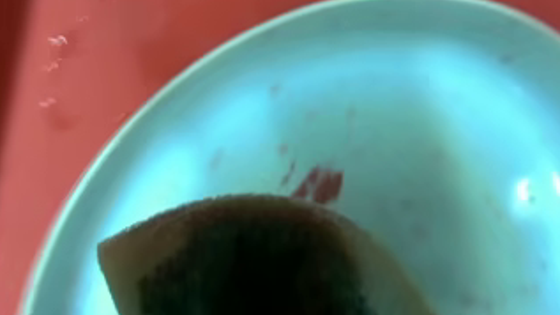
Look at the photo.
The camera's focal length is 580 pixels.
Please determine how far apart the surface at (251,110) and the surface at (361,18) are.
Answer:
~3.6 cm.
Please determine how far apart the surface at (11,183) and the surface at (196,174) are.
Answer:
~4.2 cm.
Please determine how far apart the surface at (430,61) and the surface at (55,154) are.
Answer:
~9.7 cm.
